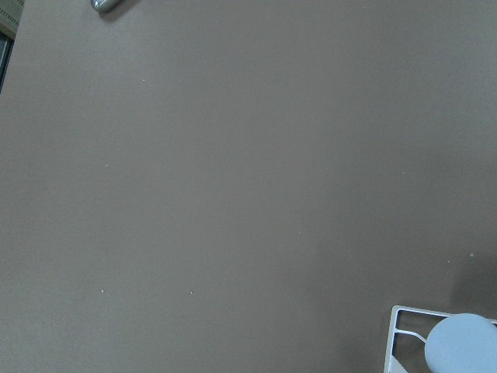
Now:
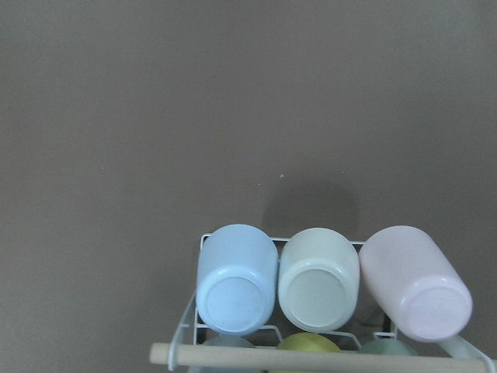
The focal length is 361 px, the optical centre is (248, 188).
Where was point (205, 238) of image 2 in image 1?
[393, 309]
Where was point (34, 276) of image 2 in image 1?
[226, 331]
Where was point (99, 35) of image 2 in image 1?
[304, 107]
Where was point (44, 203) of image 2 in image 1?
[241, 262]
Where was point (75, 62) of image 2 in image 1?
[280, 131]
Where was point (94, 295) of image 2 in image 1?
[282, 355]
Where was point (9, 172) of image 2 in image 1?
[210, 230]
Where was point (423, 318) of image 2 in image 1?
out of view
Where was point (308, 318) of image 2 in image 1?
out of view
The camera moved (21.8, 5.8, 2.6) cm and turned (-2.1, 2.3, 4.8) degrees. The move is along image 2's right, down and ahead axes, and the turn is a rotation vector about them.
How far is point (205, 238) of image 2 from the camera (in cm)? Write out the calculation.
In image 1: (393, 309)
Lens distortion: small
With the camera's turn undone = (393, 309) rotated by (2.1, -2.3, -4.8) degrees = (384, 281)
Shift in x = 384 - 205 = 179 px
Pixels from centre = 384 - 248 = 136 px
Depth = (focal length * move right - pixels from centre * move ahead) / shift = (361 * 21.8 - 136 * 2.6) / 179 = (7869.8 - 353.6) / 179 = 7516.2 / 179 = 42.0 cm
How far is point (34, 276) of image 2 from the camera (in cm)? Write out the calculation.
In image 1: (226, 331)
Lens distortion: small
With the camera's turn undone = (226, 331) rotated by (2.1, -2.3, -4.8) degrees = (223, 318)
Shift in x = 223 - 34 = 189 px
Pixels from centre = 223 - 248 = -25 px
Depth = (focal length * move right - pixels from centre * move ahead) / shift = (361 * 21.8 - (-25) * 2.6) / 189 = (7869.8 - (-65)) / 189 = 7934.8 / 189 = 42.0 cm
